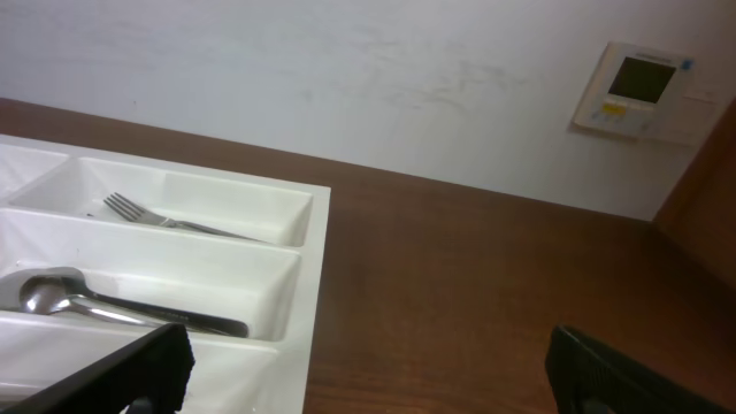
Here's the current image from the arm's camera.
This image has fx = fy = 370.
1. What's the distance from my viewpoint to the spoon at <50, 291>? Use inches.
10.5 inches.
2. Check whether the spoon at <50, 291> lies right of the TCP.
Nope.
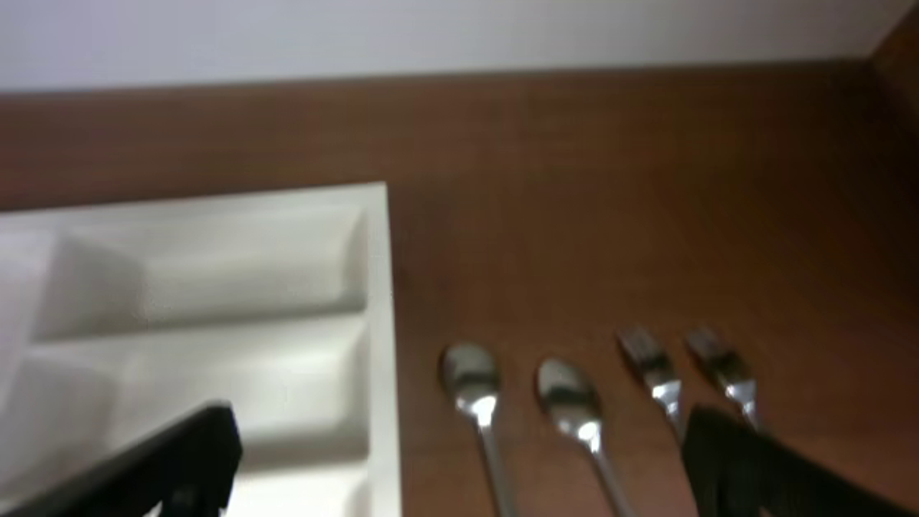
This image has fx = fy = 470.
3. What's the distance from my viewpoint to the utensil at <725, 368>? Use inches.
14.3 inches.
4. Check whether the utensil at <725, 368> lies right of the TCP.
Yep.
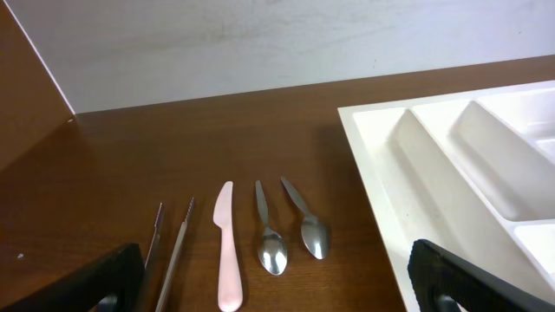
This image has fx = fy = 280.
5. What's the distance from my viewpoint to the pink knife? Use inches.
9.8 inches.
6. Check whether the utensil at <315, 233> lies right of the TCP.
Yep.
